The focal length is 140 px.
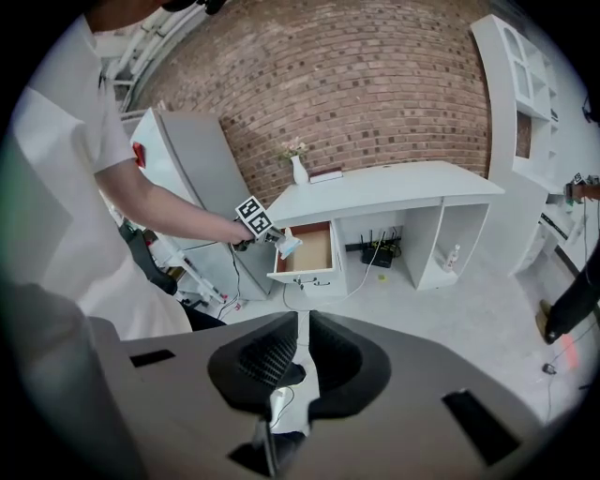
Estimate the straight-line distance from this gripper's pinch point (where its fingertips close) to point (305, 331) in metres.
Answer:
1.075

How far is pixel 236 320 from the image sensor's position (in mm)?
1209

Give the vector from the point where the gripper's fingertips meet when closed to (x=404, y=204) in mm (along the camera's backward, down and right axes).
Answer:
(-404, -193, 449)

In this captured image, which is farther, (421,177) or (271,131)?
(271,131)

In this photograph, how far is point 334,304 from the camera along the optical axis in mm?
1071

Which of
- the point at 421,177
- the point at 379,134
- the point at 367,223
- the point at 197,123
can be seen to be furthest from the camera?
the point at 367,223

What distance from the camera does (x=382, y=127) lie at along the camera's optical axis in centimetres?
81.4

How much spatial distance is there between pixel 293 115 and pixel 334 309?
1530mm

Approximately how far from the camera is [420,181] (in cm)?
58.5

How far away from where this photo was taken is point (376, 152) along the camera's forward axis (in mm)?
932

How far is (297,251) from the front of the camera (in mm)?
863

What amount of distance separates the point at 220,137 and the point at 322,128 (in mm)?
812

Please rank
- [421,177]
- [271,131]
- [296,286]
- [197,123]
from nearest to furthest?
[421,177] → [197,123] → [271,131] → [296,286]

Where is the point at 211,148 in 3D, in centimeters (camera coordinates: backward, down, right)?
(-85.2, -66.1, -64.5)

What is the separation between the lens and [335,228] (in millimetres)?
694

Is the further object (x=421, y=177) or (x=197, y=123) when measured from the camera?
(x=197, y=123)

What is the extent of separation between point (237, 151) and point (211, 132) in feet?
0.966

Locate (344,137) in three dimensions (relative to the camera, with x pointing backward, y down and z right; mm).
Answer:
(-920, -763, 344)

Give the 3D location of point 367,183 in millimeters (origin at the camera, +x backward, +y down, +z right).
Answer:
(-733, -311, 391)

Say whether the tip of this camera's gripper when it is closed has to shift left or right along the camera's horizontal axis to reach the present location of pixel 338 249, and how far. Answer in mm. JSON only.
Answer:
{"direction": "right", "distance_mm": 238}

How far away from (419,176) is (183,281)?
2.737 meters

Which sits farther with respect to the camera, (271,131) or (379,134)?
(271,131)

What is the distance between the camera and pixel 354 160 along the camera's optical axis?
100.5 cm

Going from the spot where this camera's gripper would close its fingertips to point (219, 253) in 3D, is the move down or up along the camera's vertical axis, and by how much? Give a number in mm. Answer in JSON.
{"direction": "down", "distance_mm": 59}

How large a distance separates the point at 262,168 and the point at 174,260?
120.1 cm

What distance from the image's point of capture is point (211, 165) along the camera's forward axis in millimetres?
855

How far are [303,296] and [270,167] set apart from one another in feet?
3.875
